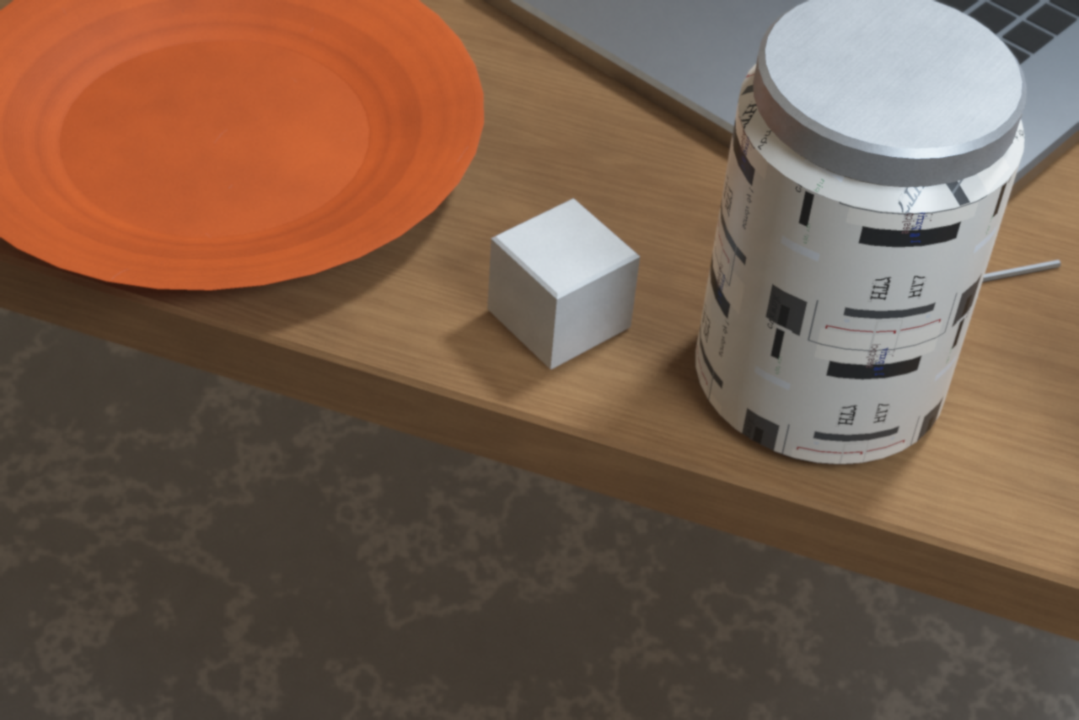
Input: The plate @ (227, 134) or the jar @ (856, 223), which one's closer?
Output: jar
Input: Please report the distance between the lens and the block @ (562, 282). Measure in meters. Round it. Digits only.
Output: 0.65
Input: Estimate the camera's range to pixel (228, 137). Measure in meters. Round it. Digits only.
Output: 0.75
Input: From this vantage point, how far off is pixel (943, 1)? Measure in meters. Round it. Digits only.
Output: 0.82
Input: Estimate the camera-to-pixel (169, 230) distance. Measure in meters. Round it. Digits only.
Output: 0.71
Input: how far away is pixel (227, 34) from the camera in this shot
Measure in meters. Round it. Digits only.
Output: 0.79
